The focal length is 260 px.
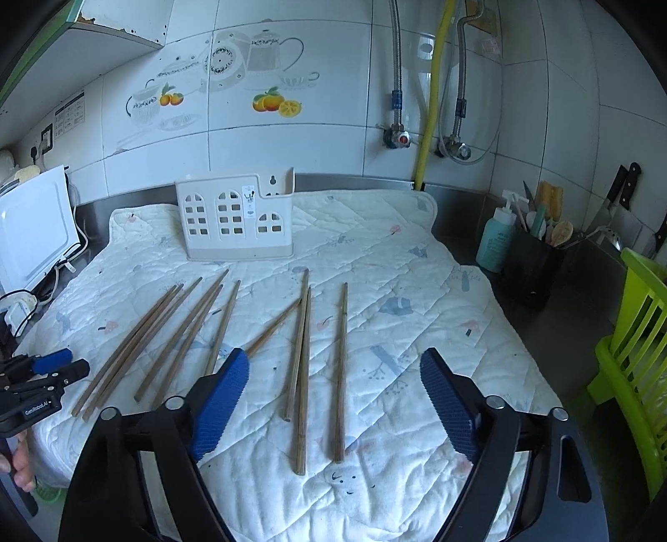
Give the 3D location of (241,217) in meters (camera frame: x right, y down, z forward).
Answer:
(-0.140, -0.101, 0.368)

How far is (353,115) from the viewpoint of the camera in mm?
437

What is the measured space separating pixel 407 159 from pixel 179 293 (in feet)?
1.653

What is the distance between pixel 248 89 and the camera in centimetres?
38.7

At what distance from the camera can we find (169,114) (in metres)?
0.386

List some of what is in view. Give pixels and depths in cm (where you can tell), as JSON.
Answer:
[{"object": "teal bottle", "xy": [496, 240], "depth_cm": 40.6}, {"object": "green rack", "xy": [634, 355]}, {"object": "black utensil pot", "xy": [536, 254], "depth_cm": 31.6}]

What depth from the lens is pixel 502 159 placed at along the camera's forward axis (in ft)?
1.501

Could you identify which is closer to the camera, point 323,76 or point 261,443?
point 261,443

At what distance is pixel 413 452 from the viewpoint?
0.162 metres

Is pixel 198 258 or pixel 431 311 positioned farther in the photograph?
pixel 198 258

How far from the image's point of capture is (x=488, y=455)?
0.045 meters

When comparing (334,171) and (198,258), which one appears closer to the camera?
(198,258)

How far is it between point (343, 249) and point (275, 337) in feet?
0.776

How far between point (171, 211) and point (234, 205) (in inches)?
9.64

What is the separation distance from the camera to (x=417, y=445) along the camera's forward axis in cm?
16.8

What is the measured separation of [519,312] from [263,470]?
40.2cm

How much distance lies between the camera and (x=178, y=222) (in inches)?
19.25

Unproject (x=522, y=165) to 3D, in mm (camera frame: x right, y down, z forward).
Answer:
(408, -254, 393)
